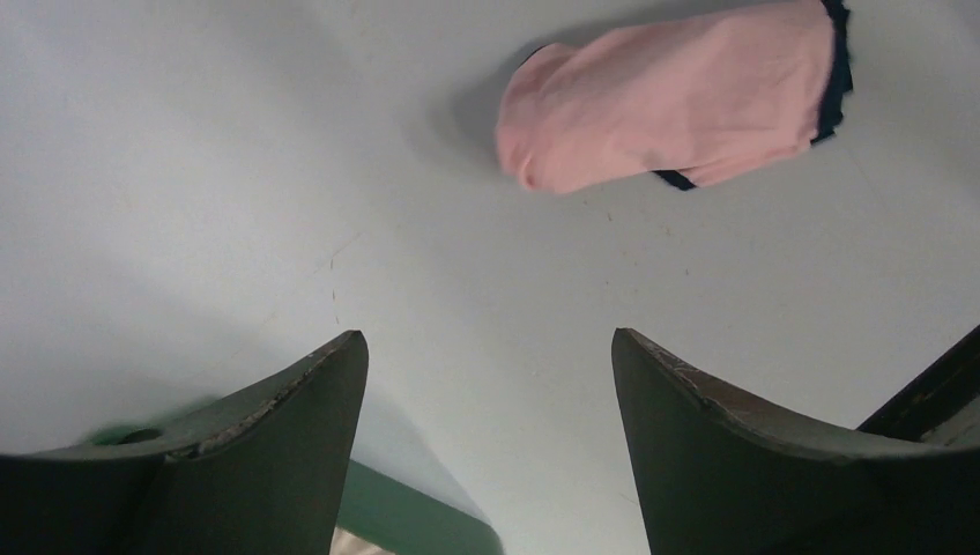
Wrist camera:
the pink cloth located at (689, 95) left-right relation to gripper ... right
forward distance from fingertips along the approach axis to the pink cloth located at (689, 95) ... 18 centimeters
